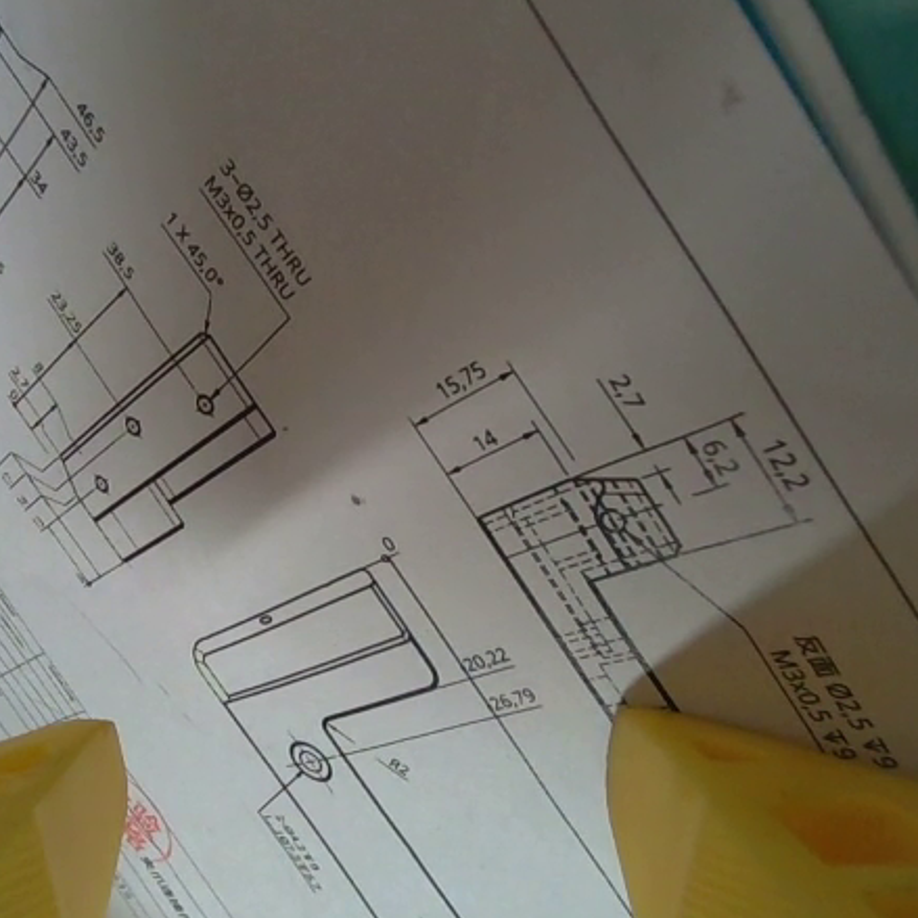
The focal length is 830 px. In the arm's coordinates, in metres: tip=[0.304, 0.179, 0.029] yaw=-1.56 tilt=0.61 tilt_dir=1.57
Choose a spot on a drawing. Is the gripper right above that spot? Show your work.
Drawing: at (389, 747)
Going straight down, the gripper lands at: (427, 684)
Error right in the image ≈ -0.005 m
Error up in the image ≈ -0.014 m
Image right, in the arm's axes = (cos(yaw), sin(yaw)) = (cos(-1.56), sin(-1.56)) = (0.011, -1.000)
Image up, in the arm's axes = (-sin(yaw), cos(yaw)) = (1.000, 0.011)
Move = error right × image right + error up × image up = -0.005 × (0.011, -1.000) + (-0.014) × (1.000, 0.011) = (-0.014, 0.005) m
Goal = tip + move = (0.304, 0.179) + (-0.014, 0.005) = (0.290, 0.184) m
Length of the move = √((-0.014)² + 0.005²) = 0.015 m
Lined up (within 0.02 m)? 0.015 < 0.02, so yes
